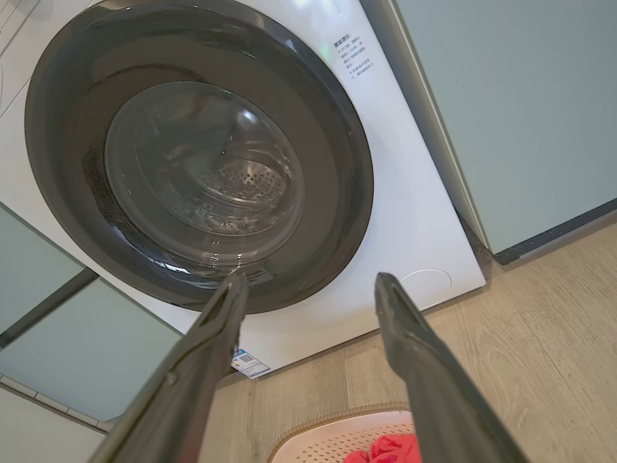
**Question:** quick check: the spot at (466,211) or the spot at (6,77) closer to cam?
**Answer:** The spot at (6,77).

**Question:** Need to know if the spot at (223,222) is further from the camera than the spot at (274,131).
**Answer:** Yes.

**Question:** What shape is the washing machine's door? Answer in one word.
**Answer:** Round

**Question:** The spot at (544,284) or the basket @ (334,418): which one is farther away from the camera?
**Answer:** The spot at (544,284).

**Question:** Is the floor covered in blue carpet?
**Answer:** No, it's light wood-look flooring.

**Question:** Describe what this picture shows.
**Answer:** A gripper's two dark fingers point toward a white front-loading washing machine with a dark-rimmed door, with pale blue-green cabinet panels beside it and a light pink basket holding red cloth on the floor below.

